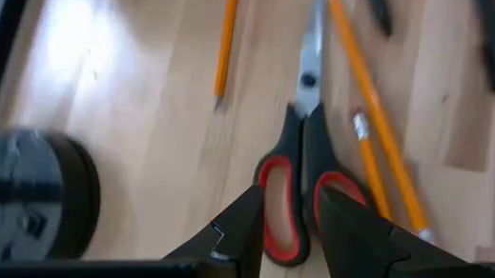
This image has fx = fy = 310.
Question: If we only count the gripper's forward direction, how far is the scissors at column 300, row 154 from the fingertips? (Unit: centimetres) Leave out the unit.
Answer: 9.1

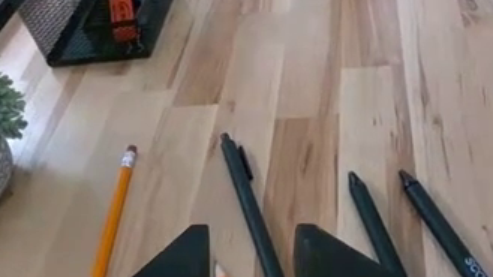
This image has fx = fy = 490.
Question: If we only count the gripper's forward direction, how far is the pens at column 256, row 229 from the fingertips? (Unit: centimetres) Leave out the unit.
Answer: 15.1

